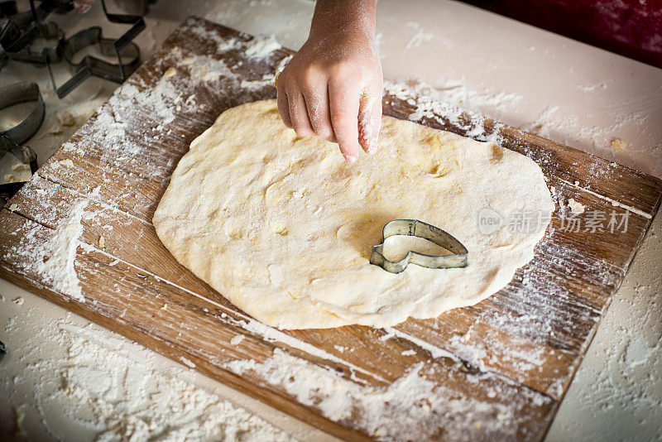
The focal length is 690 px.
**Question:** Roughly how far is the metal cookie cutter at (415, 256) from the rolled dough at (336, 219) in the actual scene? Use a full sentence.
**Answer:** The actual distance between the metal cookie cutter at (415, 256) and the rolled dough at (336, 219) is close to 66 mm.

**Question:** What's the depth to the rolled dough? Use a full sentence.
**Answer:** The camera depth at the rolled dough is 501 mm.

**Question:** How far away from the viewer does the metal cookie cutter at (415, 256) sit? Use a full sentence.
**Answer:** From the lens, the metal cookie cutter at (415, 256) is about 474 mm away.

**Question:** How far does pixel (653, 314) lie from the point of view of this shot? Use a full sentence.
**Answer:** The depth of pixel (653, 314) is 502 mm.

